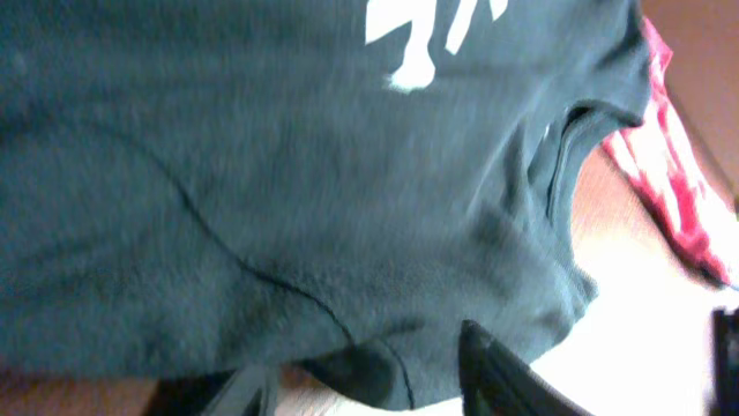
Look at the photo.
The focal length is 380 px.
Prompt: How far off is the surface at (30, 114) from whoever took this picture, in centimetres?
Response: ~7.0 centimetres

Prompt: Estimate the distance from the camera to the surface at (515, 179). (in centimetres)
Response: ~18.1 centimetres

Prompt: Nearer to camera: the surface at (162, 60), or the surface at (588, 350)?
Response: The surface at (162, 60)

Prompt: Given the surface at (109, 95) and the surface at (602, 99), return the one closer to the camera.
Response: The surface at (109, 95)

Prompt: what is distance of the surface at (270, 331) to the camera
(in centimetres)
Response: ~9.2 centimetres

